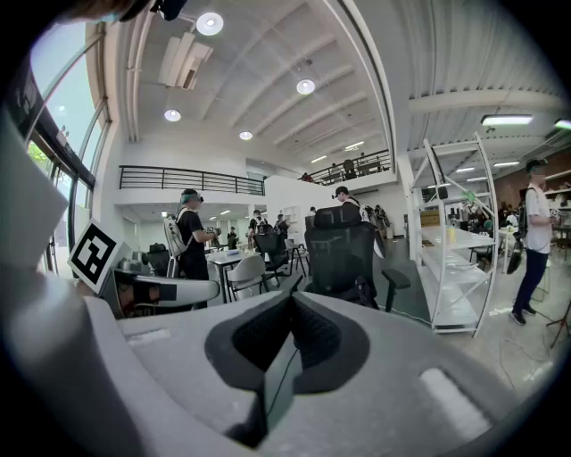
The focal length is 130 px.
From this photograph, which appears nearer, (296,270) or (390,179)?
(296,270)

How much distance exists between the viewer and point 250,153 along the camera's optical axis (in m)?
6.266

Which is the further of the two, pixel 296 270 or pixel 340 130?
pixel 340 130

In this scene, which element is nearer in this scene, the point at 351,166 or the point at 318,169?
the point at 351,166

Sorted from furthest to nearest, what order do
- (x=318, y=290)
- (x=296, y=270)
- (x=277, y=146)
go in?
(x=277, y=146), (x=296, y=270), (x=318, y=290)

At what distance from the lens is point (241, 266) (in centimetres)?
146.4

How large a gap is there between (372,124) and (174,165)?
356.76 inches

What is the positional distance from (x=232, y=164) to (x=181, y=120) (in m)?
3.091

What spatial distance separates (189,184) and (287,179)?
157.10 inches

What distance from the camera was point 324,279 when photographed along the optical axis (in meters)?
0.991

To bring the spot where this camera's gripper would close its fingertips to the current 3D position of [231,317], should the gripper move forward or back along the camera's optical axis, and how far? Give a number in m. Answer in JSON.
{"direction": "back", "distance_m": 0.043}

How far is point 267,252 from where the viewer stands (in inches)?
96.74

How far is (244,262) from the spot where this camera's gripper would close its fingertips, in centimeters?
150.8

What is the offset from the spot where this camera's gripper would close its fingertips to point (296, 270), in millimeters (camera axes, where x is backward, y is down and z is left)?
(-3102, 1113, -208)

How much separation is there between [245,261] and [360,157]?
5.869 meters

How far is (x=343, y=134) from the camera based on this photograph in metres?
6.123

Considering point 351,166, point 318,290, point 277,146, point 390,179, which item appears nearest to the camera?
point 318,290

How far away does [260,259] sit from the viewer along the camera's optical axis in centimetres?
163.4

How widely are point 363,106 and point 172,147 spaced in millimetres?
8062

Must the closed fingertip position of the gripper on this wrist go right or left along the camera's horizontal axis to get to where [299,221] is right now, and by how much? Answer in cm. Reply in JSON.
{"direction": "right", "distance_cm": 40.8}

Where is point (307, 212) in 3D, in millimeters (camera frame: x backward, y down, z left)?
(-4811, -381, -680)

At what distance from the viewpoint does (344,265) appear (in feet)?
3.139

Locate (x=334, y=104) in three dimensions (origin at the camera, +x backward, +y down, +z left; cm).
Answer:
(-449.6, -505.3, -194.3)

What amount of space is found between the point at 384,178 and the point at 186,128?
825.1 centimetres

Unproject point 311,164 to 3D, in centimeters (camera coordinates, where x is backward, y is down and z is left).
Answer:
(-848.0, -389.7, -154.7)

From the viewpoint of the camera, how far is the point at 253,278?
1.740 m

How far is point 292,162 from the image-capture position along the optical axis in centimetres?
787.9
